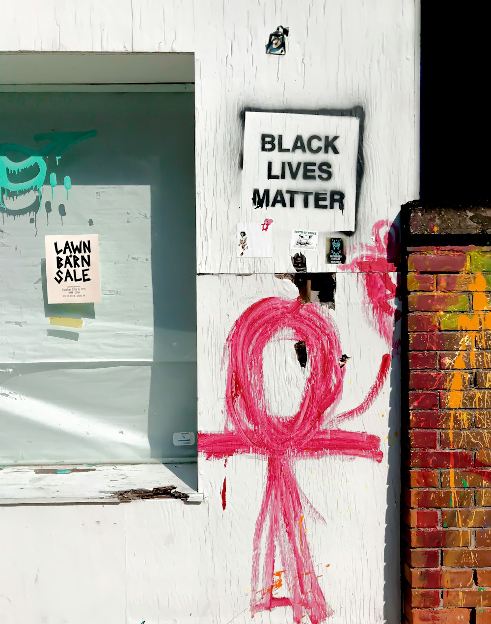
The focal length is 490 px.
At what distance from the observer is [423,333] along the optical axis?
2225 mm

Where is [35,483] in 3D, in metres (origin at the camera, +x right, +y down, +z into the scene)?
(-1.07, 0.88, 2.47)

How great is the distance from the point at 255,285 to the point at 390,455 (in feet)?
3.40

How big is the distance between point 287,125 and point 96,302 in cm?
138

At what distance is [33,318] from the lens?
8.85 ft

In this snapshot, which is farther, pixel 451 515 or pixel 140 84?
pixel 140 84

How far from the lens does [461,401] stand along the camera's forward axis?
2.23 meters

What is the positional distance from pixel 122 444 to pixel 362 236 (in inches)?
66.7

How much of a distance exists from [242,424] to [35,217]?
5.24ft

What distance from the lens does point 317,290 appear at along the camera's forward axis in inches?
90.7

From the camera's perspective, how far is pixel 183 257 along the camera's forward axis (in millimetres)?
2680

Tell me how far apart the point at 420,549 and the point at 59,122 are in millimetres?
2817

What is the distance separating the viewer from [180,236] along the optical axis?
268 cm

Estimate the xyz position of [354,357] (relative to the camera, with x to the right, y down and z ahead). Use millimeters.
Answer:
(519, 218, 2316)

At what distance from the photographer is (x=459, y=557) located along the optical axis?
87.0 inches

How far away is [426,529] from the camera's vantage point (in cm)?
221

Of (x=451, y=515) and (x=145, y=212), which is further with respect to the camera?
(x=145, y=212)

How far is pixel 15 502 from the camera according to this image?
90.5 inches

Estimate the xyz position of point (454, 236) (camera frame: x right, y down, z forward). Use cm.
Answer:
(95, -34, 221)

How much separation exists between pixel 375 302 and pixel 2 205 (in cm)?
207
